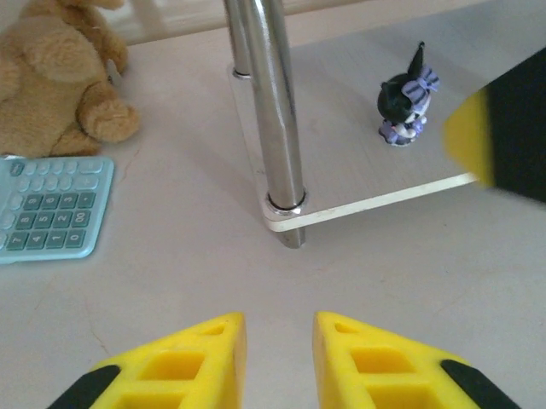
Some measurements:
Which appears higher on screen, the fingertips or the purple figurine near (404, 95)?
The purple figurine near (404, 95)

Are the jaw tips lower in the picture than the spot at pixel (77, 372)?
No

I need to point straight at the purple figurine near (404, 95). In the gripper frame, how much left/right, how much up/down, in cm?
8.3 centimeters right, 4.1 centimeters up

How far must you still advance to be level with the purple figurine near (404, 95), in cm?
Roughly 16.0 centimeters

